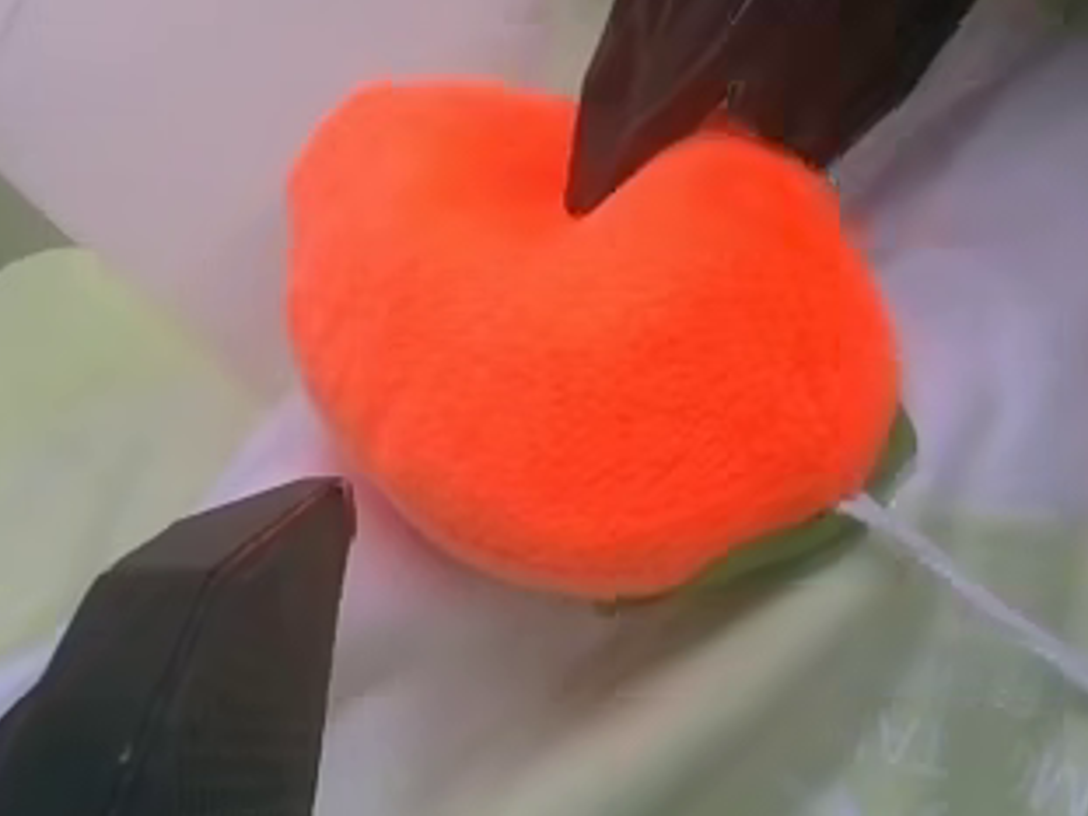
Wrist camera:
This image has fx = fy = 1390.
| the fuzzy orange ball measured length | 75mm |
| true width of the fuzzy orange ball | 48mm |
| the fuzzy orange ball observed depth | 156mm |
